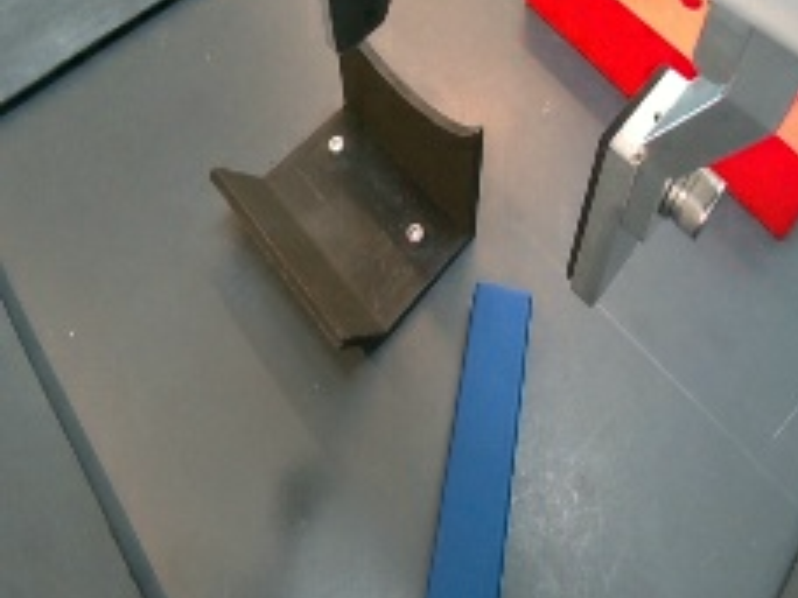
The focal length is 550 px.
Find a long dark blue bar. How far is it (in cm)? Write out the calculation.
Position in the image: (467, 557)
Opposite edges: (447, 481), (509, 488)
Size in pixels = √((509 - 447)² + (488 - 481)²) = 62 px
Physical size ≈ 3.0 cm
Distance from the camera = focal length · physical size / size in pixels = 550 · 3.0 / 62 = 26.6 cm
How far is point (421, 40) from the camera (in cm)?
42.4
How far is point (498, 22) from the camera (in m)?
0.433
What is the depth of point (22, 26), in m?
0.388
